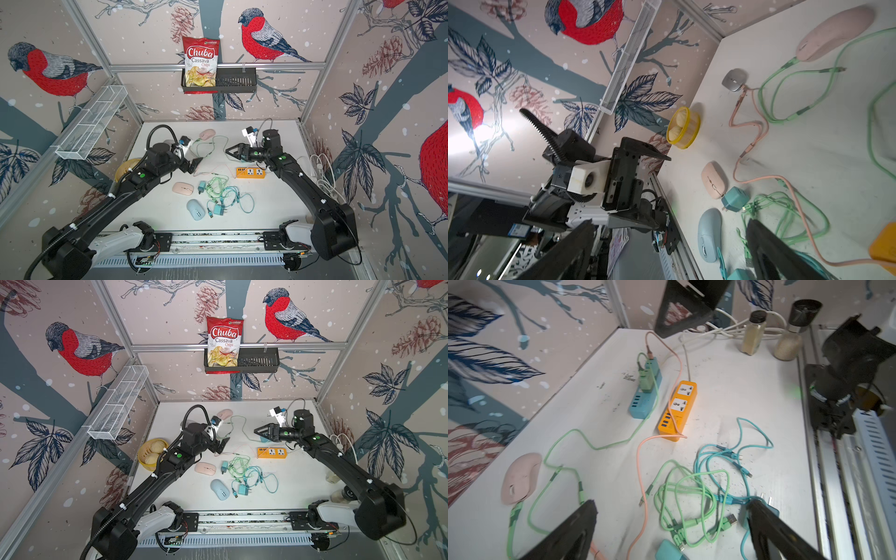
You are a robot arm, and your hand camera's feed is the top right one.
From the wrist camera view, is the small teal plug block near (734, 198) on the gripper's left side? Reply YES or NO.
NO
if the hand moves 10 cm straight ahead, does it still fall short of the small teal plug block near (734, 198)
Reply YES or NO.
YES
